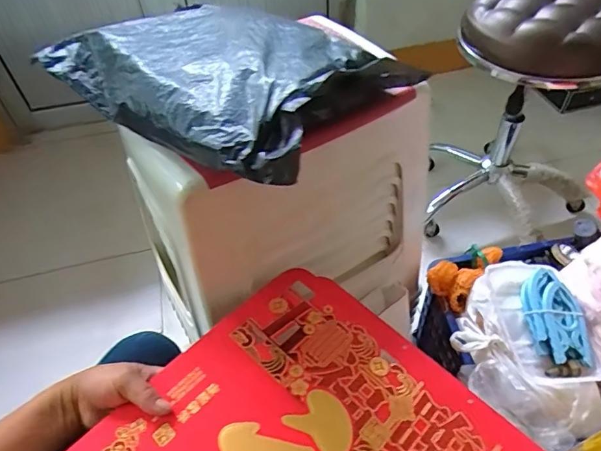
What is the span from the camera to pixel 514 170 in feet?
3.81

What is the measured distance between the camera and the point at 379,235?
659mm

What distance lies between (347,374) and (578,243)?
55.9 centimetres

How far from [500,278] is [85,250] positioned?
1054 mm

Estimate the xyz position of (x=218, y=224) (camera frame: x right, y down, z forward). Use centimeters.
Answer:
(-8.8, -0.2, 48.3)

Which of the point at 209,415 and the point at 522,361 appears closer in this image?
the point at 209,415

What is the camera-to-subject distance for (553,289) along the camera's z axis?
2.303ft

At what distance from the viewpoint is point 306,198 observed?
20.14 inches

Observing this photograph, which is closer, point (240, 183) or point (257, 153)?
point (257, 153)

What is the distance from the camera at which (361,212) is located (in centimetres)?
59.1

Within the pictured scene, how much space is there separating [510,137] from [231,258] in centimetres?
85.9

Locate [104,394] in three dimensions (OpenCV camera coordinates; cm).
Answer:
(-19.0, 16.5, 43.9)

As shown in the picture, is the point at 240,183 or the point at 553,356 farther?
the point at 553,356

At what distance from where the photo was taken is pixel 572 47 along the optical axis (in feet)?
2.59

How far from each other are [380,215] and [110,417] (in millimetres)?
401

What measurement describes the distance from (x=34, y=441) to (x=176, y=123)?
12.70 inches

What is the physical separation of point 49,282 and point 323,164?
1.02 meters

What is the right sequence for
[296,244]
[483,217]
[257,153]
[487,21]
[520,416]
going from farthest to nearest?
1. [483,217]
2. [487,21]
3. [520,416]
4. [296,244]
5. [257,153]

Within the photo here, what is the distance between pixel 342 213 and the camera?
0.57 m

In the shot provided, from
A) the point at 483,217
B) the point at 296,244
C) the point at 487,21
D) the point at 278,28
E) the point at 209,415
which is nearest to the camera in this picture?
the point at 209,415

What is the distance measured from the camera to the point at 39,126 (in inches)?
62.69

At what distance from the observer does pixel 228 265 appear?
532 millimetres

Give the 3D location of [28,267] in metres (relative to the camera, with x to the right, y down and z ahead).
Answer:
(-0.737, 0.114, 1.217)
